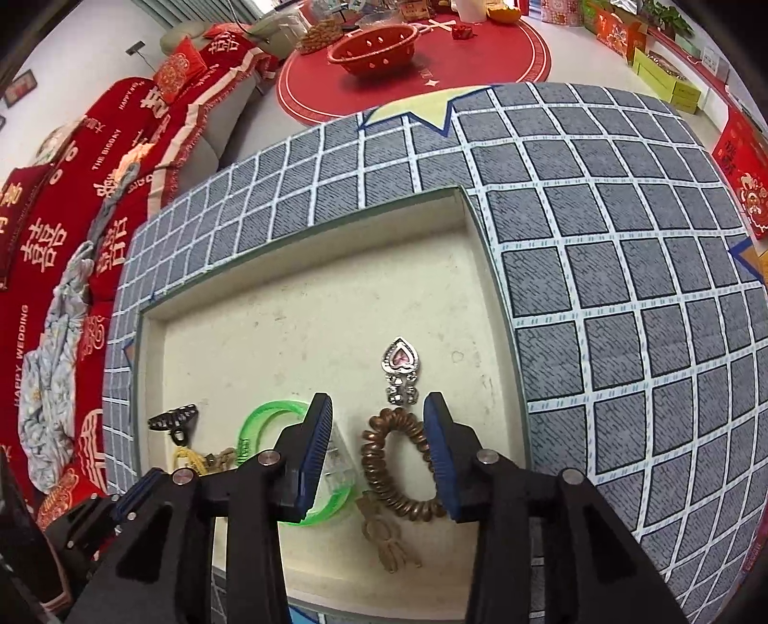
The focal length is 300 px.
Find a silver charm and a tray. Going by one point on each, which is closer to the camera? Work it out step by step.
Silver charm: at (401, 358), depth ≈ 14.8 cm
Tray: at (297, 319), depth ≈ 17.9 cm
Comparison: 14.8 < 17.9
Closer: silver charm
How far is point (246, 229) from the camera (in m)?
0.225
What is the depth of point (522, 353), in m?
0.132
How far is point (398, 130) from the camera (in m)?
0.197
